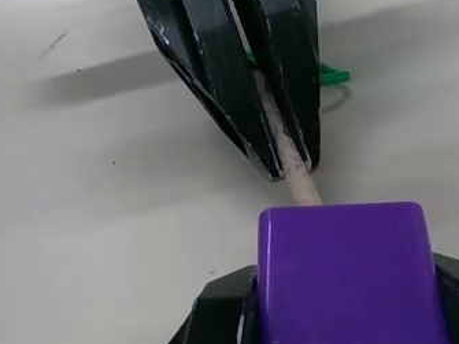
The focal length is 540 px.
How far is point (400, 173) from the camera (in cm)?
13.2
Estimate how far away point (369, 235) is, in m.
0.089
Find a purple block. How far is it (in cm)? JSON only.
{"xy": [352, 325], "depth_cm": 8.0}
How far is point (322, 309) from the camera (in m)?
0.082
